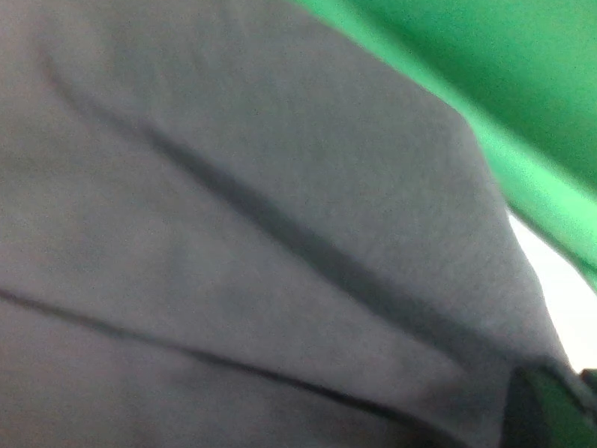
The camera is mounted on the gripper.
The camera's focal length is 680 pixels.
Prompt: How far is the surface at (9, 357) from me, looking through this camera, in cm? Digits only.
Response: 17.2

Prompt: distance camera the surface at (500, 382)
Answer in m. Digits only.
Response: 0.142

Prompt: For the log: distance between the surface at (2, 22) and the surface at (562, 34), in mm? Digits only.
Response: 158

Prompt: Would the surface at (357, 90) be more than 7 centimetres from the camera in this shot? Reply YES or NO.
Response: YES

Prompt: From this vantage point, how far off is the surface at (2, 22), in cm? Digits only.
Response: 19.7

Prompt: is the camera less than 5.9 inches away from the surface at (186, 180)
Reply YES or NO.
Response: NO

